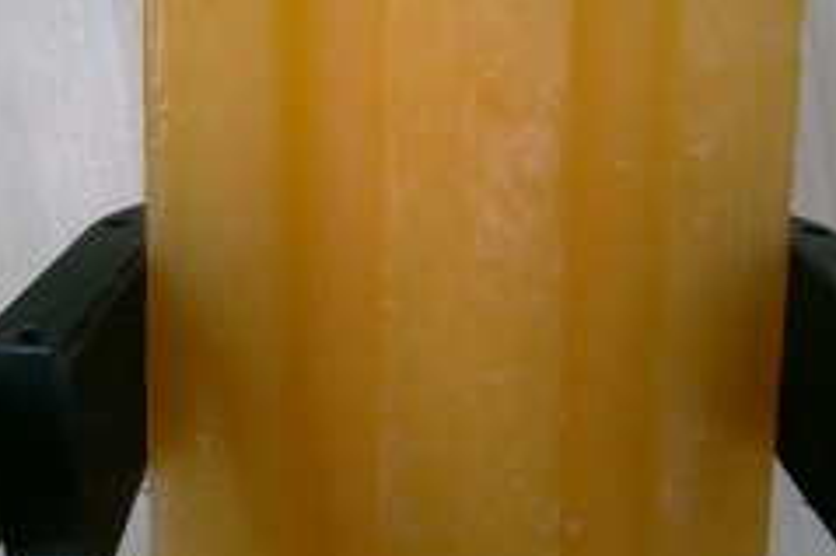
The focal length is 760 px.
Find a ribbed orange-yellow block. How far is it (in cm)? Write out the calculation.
Pixel: (473, 47)
Edges: (152, 232), (788, 232)
Apparent size = 788 - 152 = 636 px
True size ~ 6.5 cm
Depth = focal length * true size / apparent size = 760 * 6.5 / 636 = 7.8 cm
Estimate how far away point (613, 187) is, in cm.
7.7
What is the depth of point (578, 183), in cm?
7.7
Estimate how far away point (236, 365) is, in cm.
7.8
